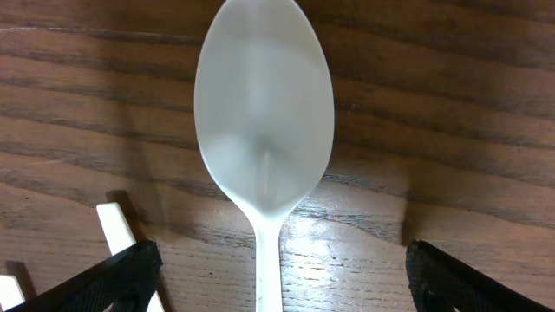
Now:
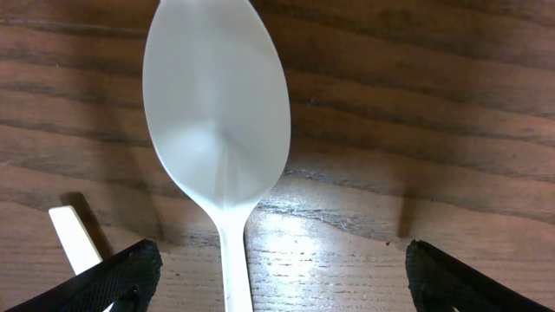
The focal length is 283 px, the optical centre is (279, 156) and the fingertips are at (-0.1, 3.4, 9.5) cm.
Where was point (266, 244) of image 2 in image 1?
[299, 247]
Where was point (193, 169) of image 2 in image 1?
[236, 171]
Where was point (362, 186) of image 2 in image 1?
[399, 193]
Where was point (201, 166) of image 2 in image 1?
[243, 169]
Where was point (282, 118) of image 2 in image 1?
[326, 124]
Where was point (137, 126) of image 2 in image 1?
[182, 128]
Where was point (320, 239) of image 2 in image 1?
[353, 244]
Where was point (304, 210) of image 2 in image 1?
[339, 215]
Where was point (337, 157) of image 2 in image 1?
[375, 163]
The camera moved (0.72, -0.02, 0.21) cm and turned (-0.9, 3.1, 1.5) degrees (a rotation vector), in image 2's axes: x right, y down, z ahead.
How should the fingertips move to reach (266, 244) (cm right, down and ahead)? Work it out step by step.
In image 1: (299, 247)
Lens distortion: small
With the camera's turn undone = (299, 247) rotated by (0.9, -3.1, -1.5) degrees = (286, 242)
Disparity in x = 286 - 266 = 20 px
Pixels from centre = 286 - 279 = 7 px
Depth = (focal length * move right - pixels from centre * move ahead) / disparity = (283 * 0.72 - 7 * 0.21) / 20 = (203.76 - 1.47) / 20 = 202.29 / 20 = 10.1 cm
Right of the camera = (x - centre x) * depth / focal length = (266 - 279) * 10.1 / 283 = -0.5 cm
Down from the camera = (y - centre y) * depth / focal length = (244 - 156) * 10.1 / 283 = 3.1 cm
From the fingertips = (right, down, depth) - fingertips = (-0.5, 3.1, 10.1) - (-0.1, 3.4, 9.5) = (-0.4, -0.3, 0.6) cm
Is that point where the fingertips would close? maybe
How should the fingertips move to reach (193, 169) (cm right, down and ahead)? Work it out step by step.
In image 1: (236, 171)
Lens distortion: small
With the camera's turn undone = (236, 171) rotated by (0.9, -3.1, -1.5) degrees = (221, 168)
Disparity in x = 221 - 193 = 28 px
Pixels from centre = 221 - 279 = -58 px
Depth = (focal length * move right - pixels from centre * move ahead) / disparity = (283 * 0.72 - (-58) * 0.21) / 28 = (203.76 - (-12.18)) / 28 = 215.94 / 28 = 7.7 cm
Right of the camera = (x - centre x) * depth / focal length = (193 - 279) * 7.7 / 283 = -2.3 cm
Down from the camera = (y - centre y) * depth / focal length = (169 - 156) * 7.7 / 283 = 0.4 cm
From the fingertips = (right, down, depth) - fingertips = (-2.3, 0.4, 7.7) - (-0.1, 3.4, 9.5) = (-2.2, -3.0, -1.8) cm
Is that point where the fingertips would close? no
